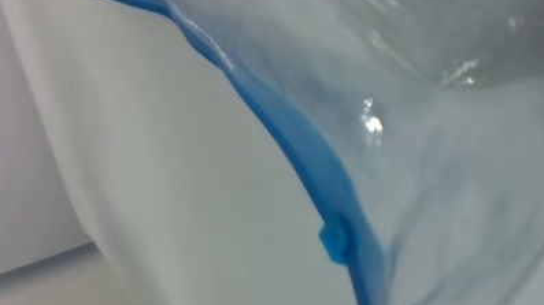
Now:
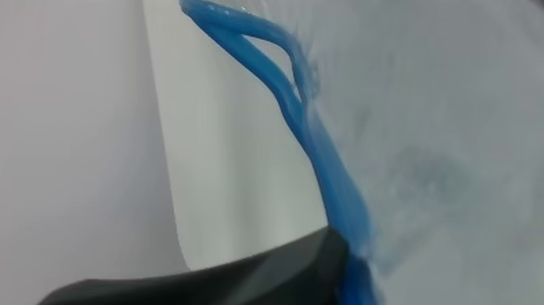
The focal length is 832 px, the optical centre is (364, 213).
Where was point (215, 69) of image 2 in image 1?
[36, 7]
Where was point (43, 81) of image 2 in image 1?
out of view
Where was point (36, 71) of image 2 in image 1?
out of view
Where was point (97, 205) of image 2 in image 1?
out of view
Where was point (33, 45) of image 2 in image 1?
out of view
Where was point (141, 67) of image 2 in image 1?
out of view
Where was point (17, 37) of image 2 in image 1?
out of view
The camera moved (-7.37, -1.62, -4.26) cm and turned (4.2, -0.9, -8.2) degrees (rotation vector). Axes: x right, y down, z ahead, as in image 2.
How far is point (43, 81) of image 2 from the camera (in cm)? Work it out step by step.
Match in image 1: out of view, so can't triangulate
Estimated depth ≈ 74.1 cm
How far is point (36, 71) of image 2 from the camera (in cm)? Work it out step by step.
Match in image 1: out of view, so can't triangulate
Estimated depth ≈ 73.5 cm
